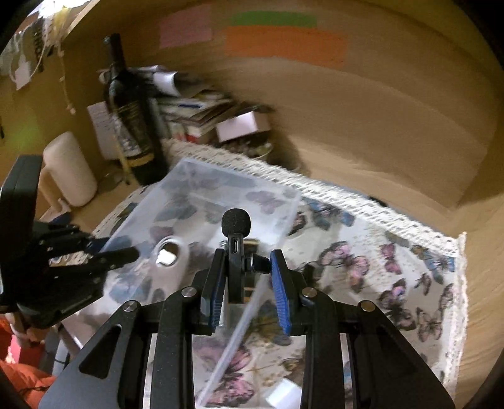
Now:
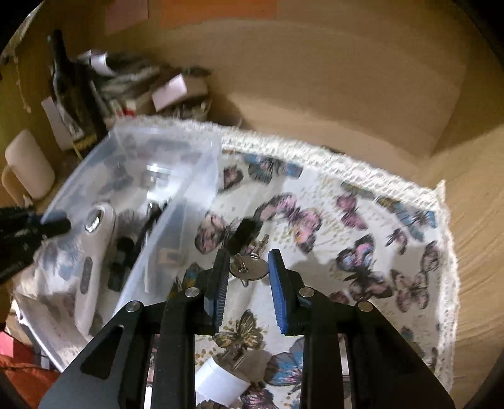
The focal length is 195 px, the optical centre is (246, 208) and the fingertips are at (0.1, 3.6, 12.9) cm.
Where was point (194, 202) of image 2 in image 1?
[264, 243]
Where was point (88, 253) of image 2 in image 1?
[160, 284]
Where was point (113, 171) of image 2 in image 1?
[173, 198]
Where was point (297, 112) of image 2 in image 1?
[350, 161]
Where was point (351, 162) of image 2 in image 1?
[394, 214]
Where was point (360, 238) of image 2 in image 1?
[396, 281]
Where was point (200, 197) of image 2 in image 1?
[269, 238]
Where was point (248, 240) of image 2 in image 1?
[312, 282]
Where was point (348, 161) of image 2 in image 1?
[392, 213]
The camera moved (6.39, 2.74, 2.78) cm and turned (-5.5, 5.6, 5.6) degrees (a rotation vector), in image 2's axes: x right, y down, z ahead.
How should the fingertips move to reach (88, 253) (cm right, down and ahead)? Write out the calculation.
Match in image 1: (160, 284)
Lens distortion: too large to triangulate
Depth ≈ 15.2 cm
Right of the camera ≈ -16.7 cm
Down from the camera ≈ 4.7 cm
Offset = (right, down, depth) − fingertips = (-16.7, 4.7, 15.2) − (0.1, 3.6, 12.9) = (-16.8, 1.1, 2.3) cm
Between the fingers? no
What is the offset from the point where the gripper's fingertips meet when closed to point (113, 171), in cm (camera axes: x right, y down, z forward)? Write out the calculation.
Match in image 1: (173, 198)
Lens distortion: too large to triangulate
Depth ≈ 25.0 cm
Right of the camera ≈ -21.0 cm
Down from the camera ≈ -5.9 cm
Offset = (right, down, depth) − fingertips = (-21.0, -5.9, 25.0) − (0.1, 3.6, 12.9) = (-21.1, -9.5, 12.1) cm
Between the fingers? no
